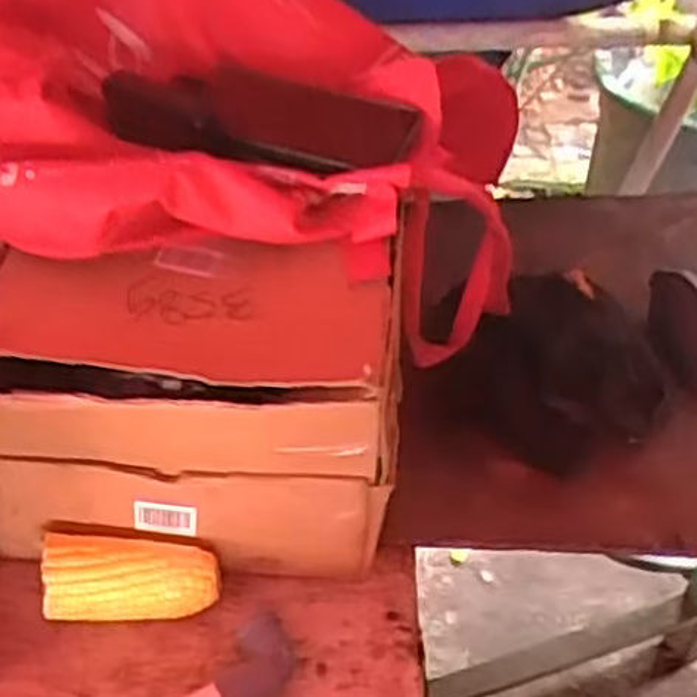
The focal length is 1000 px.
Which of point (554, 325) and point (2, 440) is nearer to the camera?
point (2, 440)

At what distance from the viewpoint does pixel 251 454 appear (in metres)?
0.596

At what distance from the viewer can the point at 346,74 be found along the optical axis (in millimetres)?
747

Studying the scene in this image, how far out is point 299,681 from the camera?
60.3cm

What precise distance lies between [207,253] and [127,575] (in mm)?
217

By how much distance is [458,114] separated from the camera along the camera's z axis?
2.689 ft

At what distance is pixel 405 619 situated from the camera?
0.648m

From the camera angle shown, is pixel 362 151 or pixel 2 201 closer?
pixel 2 201

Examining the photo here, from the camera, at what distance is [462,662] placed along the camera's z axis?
1.542m

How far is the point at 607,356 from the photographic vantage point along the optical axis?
31.68 inches

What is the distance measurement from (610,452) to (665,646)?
0.866 metres

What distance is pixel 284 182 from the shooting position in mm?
667

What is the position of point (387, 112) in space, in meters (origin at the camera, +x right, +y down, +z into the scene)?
(0.026, -0.165, 0.730)

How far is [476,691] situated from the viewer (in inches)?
53.63

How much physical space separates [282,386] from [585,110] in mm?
2220

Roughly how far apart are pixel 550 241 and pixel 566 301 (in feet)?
0.527

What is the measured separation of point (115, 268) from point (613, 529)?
39.0 cm

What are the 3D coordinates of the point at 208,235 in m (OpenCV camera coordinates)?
(-0.092, -0.073, 0.653)

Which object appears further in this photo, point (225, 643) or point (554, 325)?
point (554, 325)

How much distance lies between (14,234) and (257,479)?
0.214m

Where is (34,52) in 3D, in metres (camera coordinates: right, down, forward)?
(-0.201, -0.188, 0.641)
